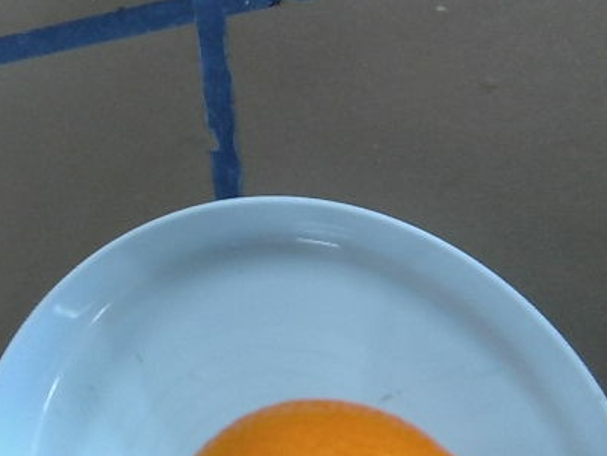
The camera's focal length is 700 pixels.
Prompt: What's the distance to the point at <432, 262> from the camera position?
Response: 187 millimetres.

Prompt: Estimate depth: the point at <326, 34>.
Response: 211 millimetres.

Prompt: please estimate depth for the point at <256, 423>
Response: 188 millimetres.

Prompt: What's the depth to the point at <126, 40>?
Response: 225 millimetres.

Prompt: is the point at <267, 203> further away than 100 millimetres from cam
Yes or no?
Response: Yes.

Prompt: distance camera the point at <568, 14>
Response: 197 millimetres.

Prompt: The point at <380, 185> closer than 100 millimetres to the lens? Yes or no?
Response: No.

